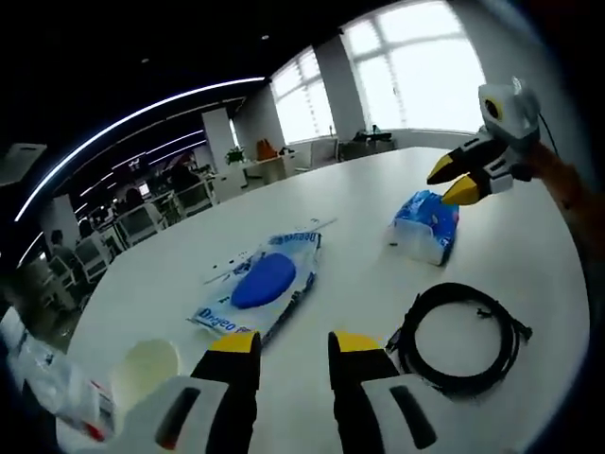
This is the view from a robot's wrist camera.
(1) Find the depth of the spot at pixel (232, 185). Give it in centimetres.
Solution: Approximately 291 centimetres.
(2) I want to know how far the spot at pixel (225, 253) is from the camera. Give it in centimetres.
Solution: Approximately 40 centimetres.
(3) I want to know how far the spot at pixel (246, 103) is from the camera. Give it in centimetres.
Solution: Maybe 471 centimetres.
(4) Which is farther from the spot the photo was taken from, the spot at pixel (450, 117) or the spot at pixel (350, 116)?
Solution: The spot at pixel (350, 116), it's more distant.
(5) So how far away from us is the spot at pixel (230, 144) in this picture, in centimetres?
Solution: It's 498 centimetres away.
(6) What's the distance to the spot at pixel (264, 86) from the camera position, in centimetres?
Solution: Somewhere near 376 centimetres.
